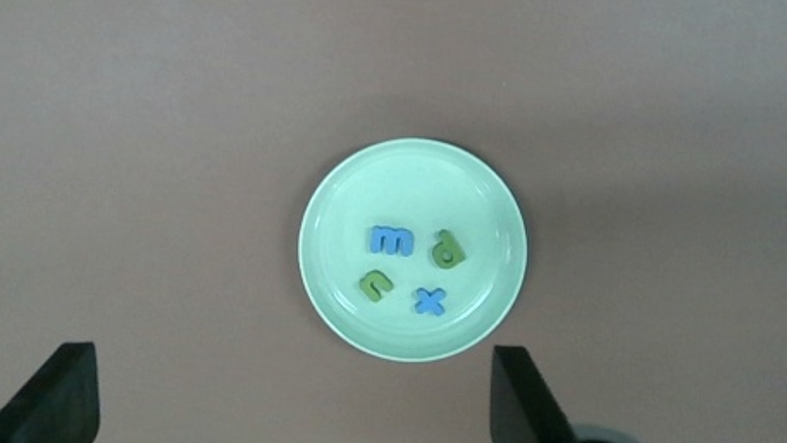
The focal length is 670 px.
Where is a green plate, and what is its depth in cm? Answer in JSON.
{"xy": [412, 228], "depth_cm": 60.8}
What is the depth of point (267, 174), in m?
0.616
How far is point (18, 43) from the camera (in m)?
0.618
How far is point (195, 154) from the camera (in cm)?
61.8
